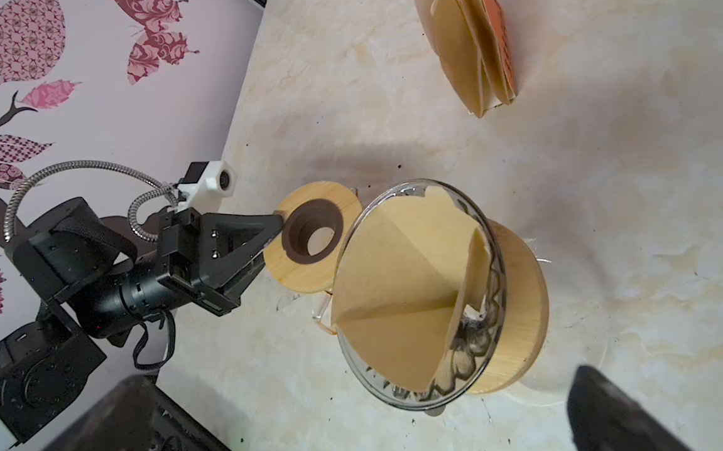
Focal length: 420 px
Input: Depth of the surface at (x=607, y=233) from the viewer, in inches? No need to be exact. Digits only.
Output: 13
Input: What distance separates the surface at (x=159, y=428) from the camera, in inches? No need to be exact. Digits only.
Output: 27
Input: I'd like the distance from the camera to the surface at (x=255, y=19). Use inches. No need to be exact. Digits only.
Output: 34
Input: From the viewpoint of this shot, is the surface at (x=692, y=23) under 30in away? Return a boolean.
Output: True
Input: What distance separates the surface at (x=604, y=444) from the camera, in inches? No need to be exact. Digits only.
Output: 4
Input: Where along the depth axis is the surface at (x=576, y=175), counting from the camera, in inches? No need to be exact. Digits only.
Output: 14
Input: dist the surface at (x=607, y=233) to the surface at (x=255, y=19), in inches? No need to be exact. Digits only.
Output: 32
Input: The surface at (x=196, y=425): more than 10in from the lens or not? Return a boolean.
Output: True
